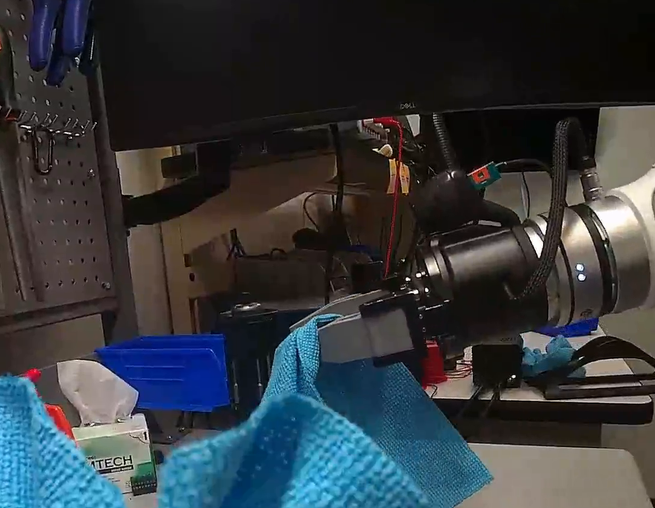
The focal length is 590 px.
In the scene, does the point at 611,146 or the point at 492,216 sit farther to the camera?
the point at 611,146

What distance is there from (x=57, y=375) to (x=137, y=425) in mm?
113

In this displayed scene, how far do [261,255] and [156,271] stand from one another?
320mm

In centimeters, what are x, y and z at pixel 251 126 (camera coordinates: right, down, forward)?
(-7.3, -13.1, 63.0)

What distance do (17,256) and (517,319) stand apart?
513 millimetres

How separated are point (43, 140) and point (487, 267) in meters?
0.546

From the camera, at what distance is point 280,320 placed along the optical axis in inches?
24.96

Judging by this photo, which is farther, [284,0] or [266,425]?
[284,0]

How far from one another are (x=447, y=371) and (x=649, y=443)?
1.601 metres

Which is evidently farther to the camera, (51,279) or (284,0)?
(51,279)

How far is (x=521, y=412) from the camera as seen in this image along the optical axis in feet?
2.961

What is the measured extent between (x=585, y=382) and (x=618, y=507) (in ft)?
1.382

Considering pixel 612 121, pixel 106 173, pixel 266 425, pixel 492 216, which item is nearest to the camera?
pixel 266 425

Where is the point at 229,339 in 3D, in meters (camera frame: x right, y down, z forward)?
(-0.097, 0.086, 0.622)

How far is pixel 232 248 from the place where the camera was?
135.5cm

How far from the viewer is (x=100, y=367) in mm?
674

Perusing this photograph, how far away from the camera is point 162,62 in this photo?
2.033ft

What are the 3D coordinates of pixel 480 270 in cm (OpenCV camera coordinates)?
(9.5, 1.0, 39.1)

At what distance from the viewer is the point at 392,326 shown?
36.2 centimetres

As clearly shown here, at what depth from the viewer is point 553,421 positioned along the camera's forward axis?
894 millimetres

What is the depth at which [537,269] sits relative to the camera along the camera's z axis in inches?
15.01

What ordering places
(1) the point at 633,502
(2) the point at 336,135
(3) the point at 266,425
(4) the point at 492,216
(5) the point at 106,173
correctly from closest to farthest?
(3) the point at 266,425
(4) the point at 492,216
(1) the point at 633,502
(5) the point at 106,173
(2) the point at 336,135

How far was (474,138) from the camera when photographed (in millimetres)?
2329
